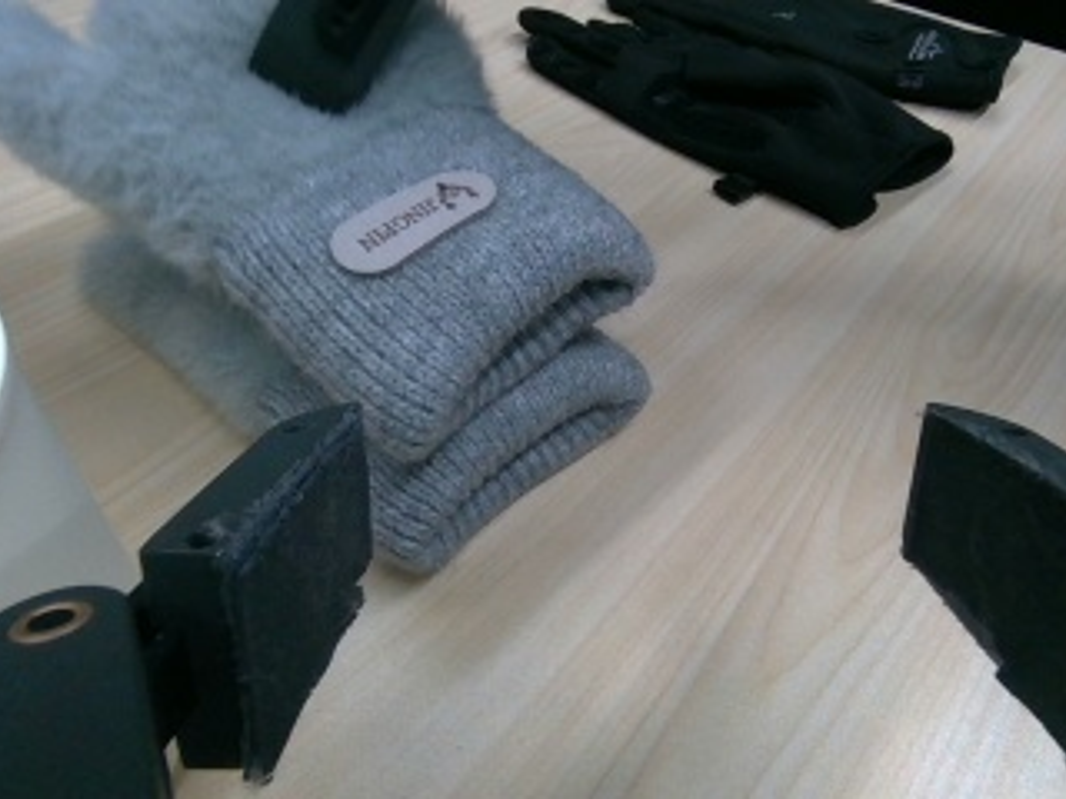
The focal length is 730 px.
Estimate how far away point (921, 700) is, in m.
0.16
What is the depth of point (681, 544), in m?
0.18
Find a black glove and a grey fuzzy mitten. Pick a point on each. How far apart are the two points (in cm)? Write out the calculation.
Black glove: pixel (784, 124), depth ≈ 31.1 cm
Grey fuzzy mitten: pixel (241, 174), depth ≈ 15.7 cm
Difference across the image ≈ 17.7 cm
Depth difference = 31.1 − 15.7 = 15.4 cm
Distance = √(difference across the image² + depth difference²) = √(17.7² + 15.4²) = 23.5 cm
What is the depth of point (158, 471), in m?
0.19
